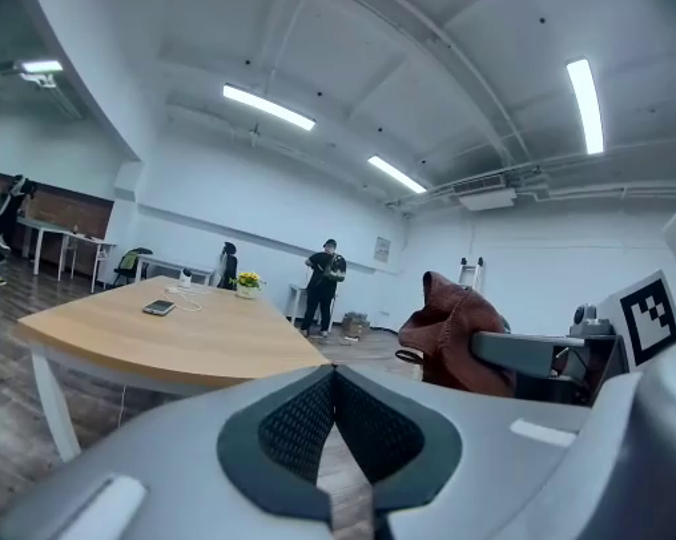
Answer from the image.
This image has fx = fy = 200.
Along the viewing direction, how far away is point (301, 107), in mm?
2204 mm
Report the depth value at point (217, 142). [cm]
276.4 cm
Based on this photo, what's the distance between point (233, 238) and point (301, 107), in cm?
230.3 cm
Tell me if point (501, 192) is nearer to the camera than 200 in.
yes
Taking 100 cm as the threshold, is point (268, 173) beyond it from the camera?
yes
